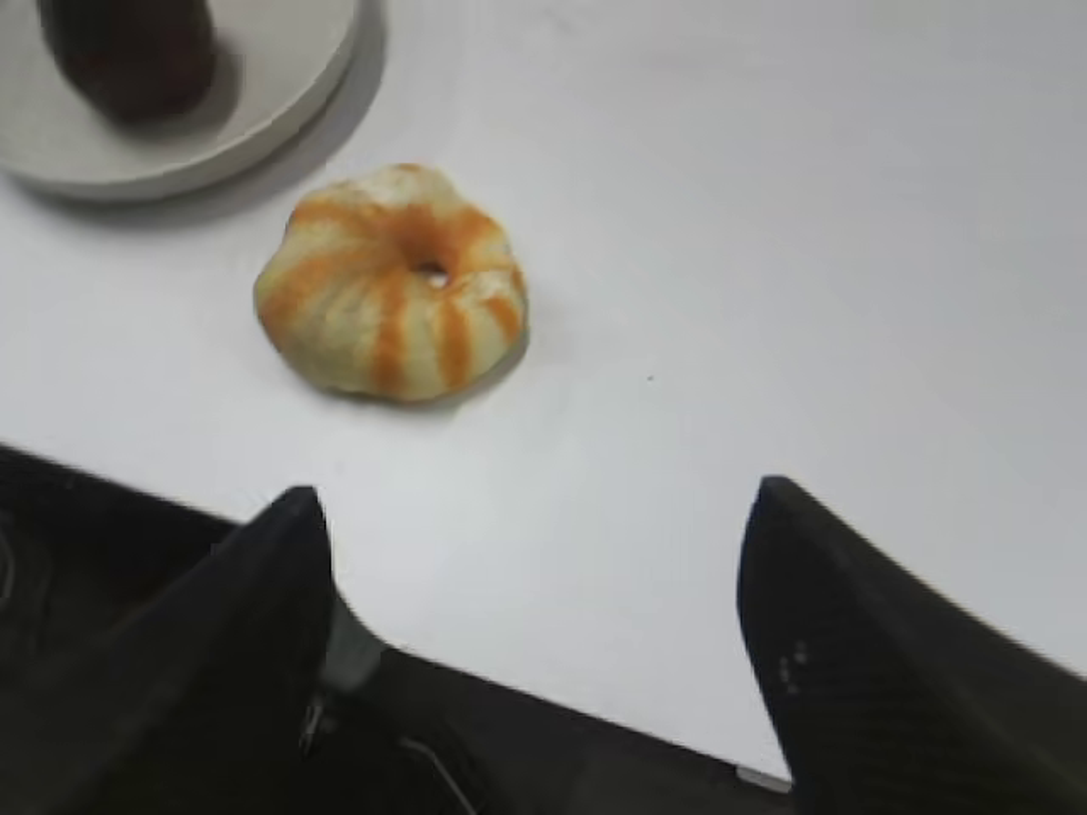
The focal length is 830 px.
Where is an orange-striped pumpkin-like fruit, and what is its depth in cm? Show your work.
Location: (394, 281)
Edges: (269, 339), (510, 246)
Size in the image = sqrt((510 - 269)^2 + (339 - 246)^2) = 258 px
Physical size ≈ 10.5 cm
Distance from the camera = focal length * physical size / size in the image = 830 * 10.5 / 258 = 33.8 cm
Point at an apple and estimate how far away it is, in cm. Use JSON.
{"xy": [128, 53], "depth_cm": 35.6}
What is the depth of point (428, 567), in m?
0.32
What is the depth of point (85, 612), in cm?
106.5
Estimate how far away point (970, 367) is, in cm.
33.9
